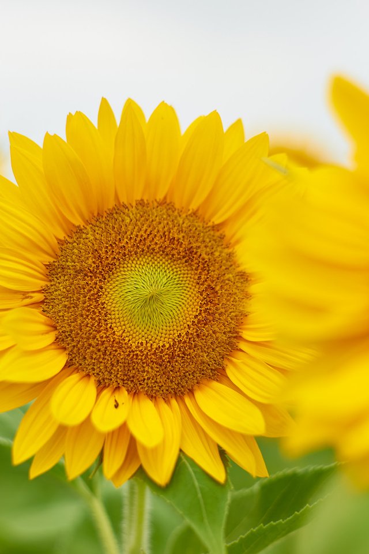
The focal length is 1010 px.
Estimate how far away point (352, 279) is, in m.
0.376
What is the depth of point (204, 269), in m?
0.512
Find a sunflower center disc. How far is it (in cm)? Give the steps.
Pixel: (147, 298)
Endpoints: (48, 269), (238, 326)
Size in the image = sqrt((238 - 48)**2 + (326 - 269)**2) = 198 px
True size ~ 9.8 cm
Distance = focal length * true size / size in the image = 1010 * 9.8 / 198 = 50.0 cm
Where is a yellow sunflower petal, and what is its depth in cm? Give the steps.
Pixel: (130, 158)
Endpoints: (128, 203), (130, 104)
Size in the image = sqrt((130 - 128)**2 + (203 - 104)**2) = 99 px
True size ~ 4.9 cm
Distance = focal length * true size / size in the image = 1010 * 4.9 / 99 = 50.0 cm
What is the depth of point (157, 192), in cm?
51.7
